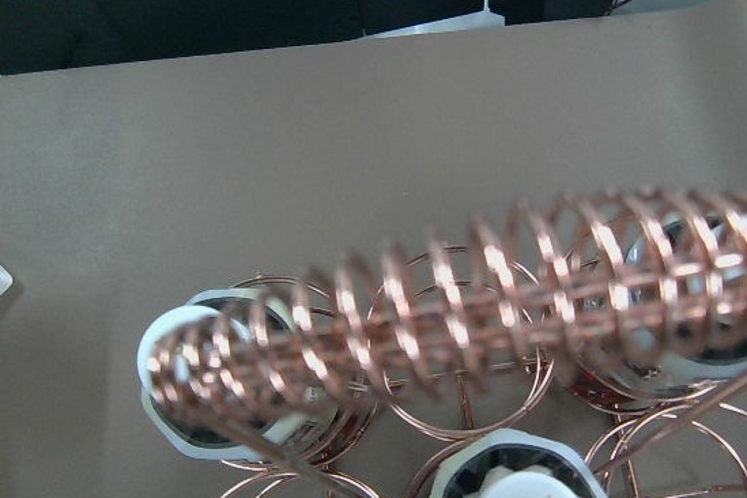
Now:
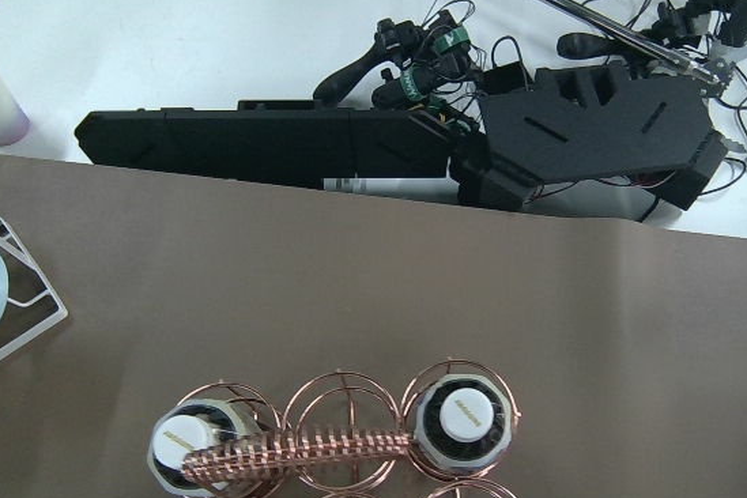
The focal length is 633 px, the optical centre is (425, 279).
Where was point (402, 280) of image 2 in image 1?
[463, 142]
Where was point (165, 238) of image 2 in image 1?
[124, 152]
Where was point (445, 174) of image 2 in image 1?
[483, 5]
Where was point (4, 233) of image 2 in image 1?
out of view
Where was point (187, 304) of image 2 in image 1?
[173, 233]
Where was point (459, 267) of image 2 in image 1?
[540, 107]
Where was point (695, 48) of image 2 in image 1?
out of view
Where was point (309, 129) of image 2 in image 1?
out of view
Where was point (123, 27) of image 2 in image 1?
out of view
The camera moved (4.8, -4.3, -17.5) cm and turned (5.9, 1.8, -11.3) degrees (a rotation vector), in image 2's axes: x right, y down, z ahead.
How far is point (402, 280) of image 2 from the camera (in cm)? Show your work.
In image 1: (463, 142)
Lens distortion: small
With the camera's turn undone = (463, 142) rotated by (-5.9, -1.8, 11.3) degrees = (462, 217)
Shift in y = 217 - 280 = -63 px
Pixels from centre = 217 - 279 = -62 px
Depth = (focal length × move down - pixels from centre × move ahead) / shift = (633 × (-4.3) - (-62) × (-17.5)) / (-63) = (-2721.9 - 1085) / (-63) = -3806.9 / (-63) = 60.4 cm
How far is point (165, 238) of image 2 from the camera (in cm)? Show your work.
In image 1: (124, 152)
Lens distortion: small
With the camera's turn undone = (124, 152) rotated by (-5.9, -1.8, 11.3) degrees = (130, 159)
Shift in y = 159 - 238 = -79 px
Pixels from centre = 159 - 279 = -120 px
Depth = (focal length × move down - pixels from centre × move ahead) / shift = (633 × (-4.3) - (-120) × (-17.5)) / (-79) = (-2721.9 - 2100) / (-79) = -4821.9 / (-79) = 61.0 cm
